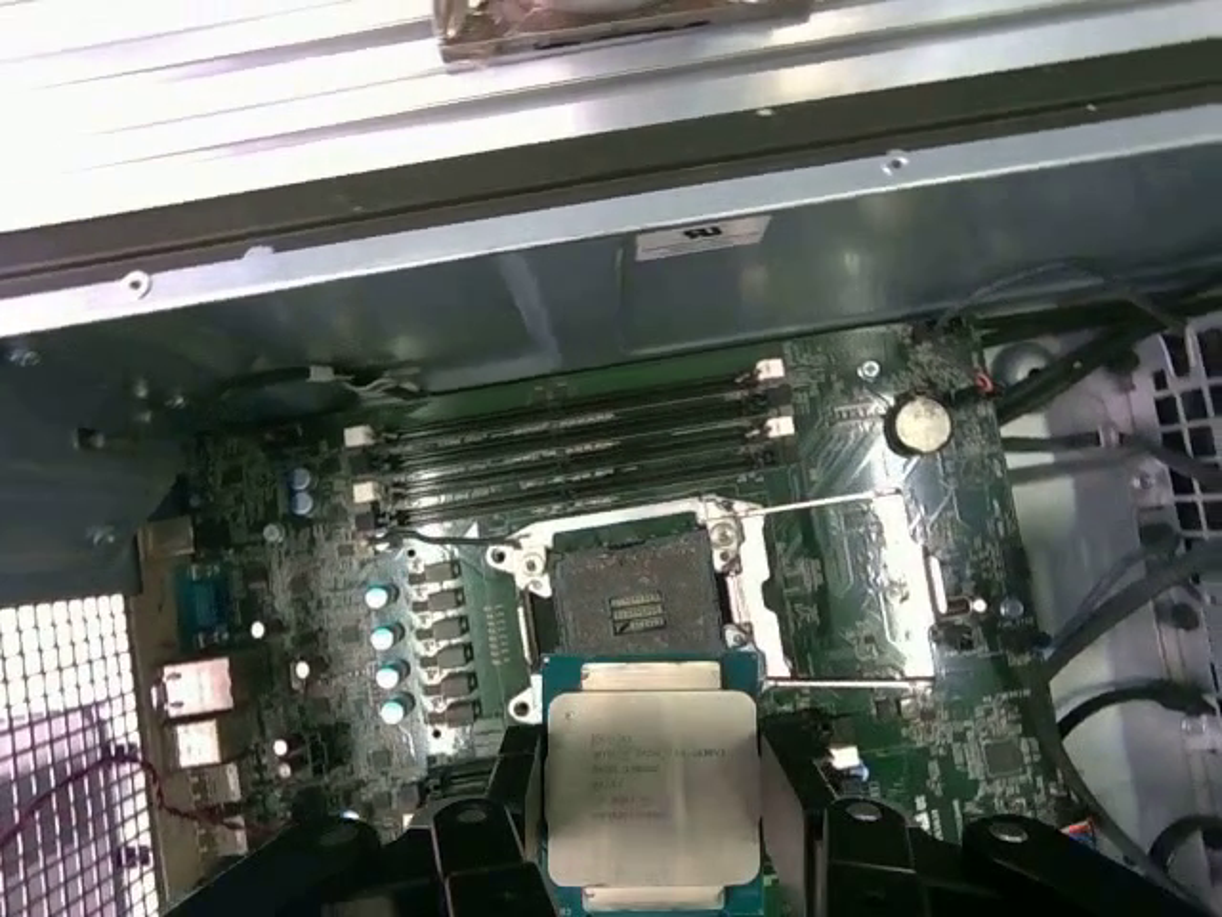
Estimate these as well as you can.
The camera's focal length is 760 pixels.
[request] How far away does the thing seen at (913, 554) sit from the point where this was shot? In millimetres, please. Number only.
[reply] 276
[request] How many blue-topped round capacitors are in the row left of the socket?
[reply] Four
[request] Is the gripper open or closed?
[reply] Closed on a processor chip
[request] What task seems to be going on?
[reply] The gripper is installing or removing a CPU at a motherboard socket.
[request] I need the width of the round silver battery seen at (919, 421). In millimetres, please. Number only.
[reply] 24
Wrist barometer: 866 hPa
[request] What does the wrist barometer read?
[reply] 866 hPa
